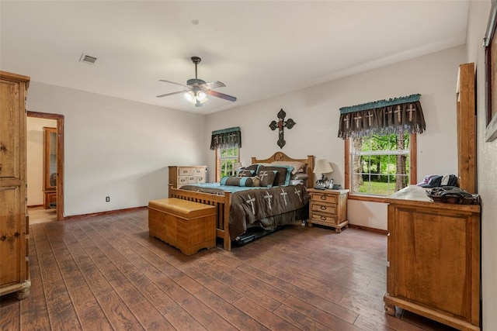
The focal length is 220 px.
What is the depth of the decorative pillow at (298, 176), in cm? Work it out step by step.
Edges: (291, 176), (308, 176)
True size ≈ 32.8 cm
Size in pixels = 308 − 291 = 17 px
Distance = focal length × true size / size in pixels = 220 × 32.8 / 17 = 424.5 cm
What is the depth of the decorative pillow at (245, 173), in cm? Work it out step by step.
Edges: (237, 173), (255, 173)
True size ≈ 36.2 cm
Size in pixels = 255 − 237 = 18 px
Distance = focal length × true size / size in pixels = 220 × 36.2 / 18 = 442.4 cm
